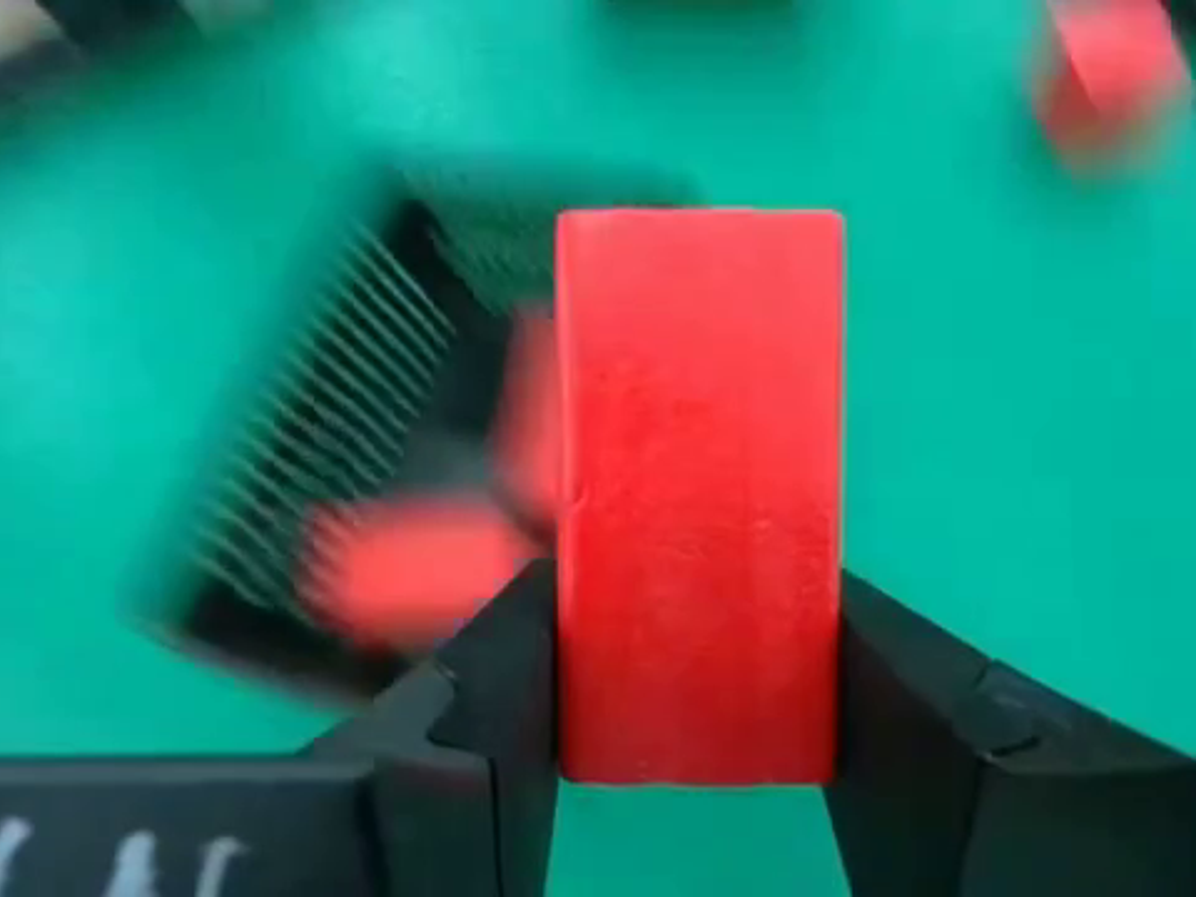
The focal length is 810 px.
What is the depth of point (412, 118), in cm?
31.0
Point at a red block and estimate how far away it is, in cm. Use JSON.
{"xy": [696, 487], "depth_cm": 8.2}
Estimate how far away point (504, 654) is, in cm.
7.5
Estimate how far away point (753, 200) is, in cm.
26.7
